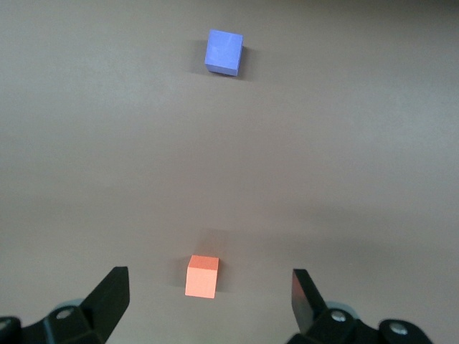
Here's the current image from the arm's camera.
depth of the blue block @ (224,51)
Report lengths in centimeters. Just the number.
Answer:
49.6
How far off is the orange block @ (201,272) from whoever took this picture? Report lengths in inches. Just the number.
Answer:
22.2
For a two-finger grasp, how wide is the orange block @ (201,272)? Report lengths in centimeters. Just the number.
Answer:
6.0
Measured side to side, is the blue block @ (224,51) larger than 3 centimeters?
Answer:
Yes
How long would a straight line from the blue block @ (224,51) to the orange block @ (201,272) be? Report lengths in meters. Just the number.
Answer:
0.428
